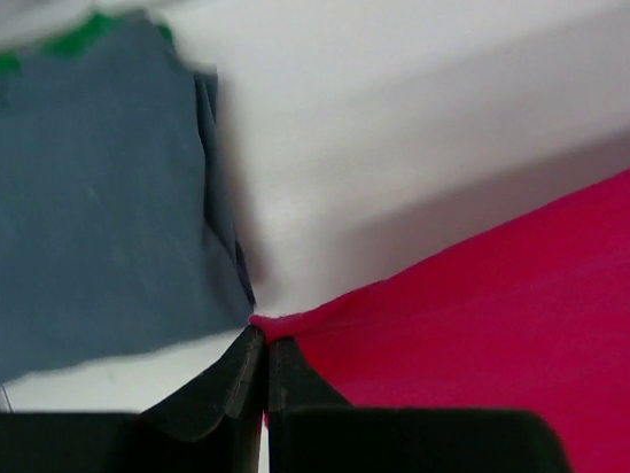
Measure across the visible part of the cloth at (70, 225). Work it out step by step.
Actual span ≈ 20.0 cm
Opposite edges: (32, 55), (100, 356)
Apparent span = √((100 − 32)² + (356 − 55)²) = 309 px
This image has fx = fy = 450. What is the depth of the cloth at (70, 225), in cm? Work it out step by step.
Depth = focal length × actual span ÷ apparent span = 450 × 20.0 ÷ 309 = 29.1 cm
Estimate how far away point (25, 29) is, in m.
0.330
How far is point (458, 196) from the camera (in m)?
0.314
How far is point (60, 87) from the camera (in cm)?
27.5
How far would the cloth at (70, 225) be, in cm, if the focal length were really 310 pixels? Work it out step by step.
Depth = focal length × actual span ÷ apparent span = 310 × 20.0 ÷ 309 = 20.1 cm
